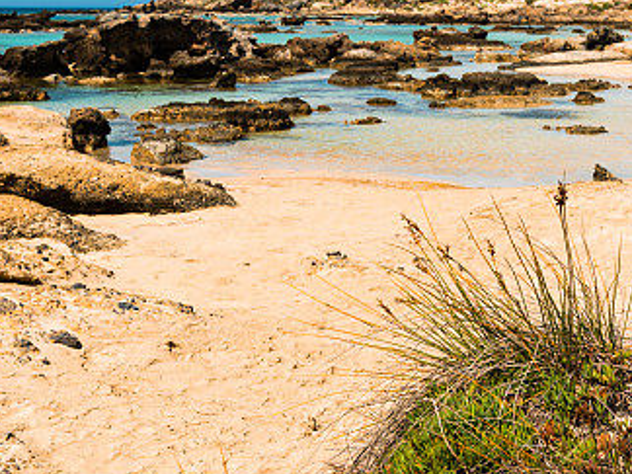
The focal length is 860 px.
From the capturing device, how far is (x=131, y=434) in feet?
16.7

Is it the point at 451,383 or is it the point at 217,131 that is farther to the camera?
the point at 217,131

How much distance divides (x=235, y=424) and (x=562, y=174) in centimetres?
1056

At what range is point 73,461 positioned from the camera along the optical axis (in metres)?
4.75

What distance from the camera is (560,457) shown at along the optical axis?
3.03 metres

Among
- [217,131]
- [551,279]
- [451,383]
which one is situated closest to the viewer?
[451,383]

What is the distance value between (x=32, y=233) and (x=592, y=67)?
30210mm

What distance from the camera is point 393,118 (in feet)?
76.5

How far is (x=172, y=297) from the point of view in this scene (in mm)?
7650

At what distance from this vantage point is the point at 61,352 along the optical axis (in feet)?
20.1

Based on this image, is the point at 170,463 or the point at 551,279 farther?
the point at 551,279

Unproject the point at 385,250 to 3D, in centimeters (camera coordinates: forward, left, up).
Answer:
(913, -73, -14)

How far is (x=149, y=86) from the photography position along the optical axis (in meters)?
33.7

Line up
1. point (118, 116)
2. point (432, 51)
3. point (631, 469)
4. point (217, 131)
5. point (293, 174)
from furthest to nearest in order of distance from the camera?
1. point (432, 51)
2. point (118, 116)
3. point (217, 131)
4. point (293, 174)
5. point (631, 469)

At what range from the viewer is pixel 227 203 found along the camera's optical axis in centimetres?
1193

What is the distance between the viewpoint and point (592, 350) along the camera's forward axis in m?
3.68

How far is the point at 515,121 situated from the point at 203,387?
17.6 meters

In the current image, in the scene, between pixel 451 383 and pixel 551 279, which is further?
pixel 551 279

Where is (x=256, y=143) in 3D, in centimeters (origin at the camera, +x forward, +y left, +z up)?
(1988, 139, 217)

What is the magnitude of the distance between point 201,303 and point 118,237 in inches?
107

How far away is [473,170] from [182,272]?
862 centimetres

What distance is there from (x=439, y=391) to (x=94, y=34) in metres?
36.5

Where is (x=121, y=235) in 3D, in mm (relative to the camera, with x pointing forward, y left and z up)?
(10095, 2296, 24)
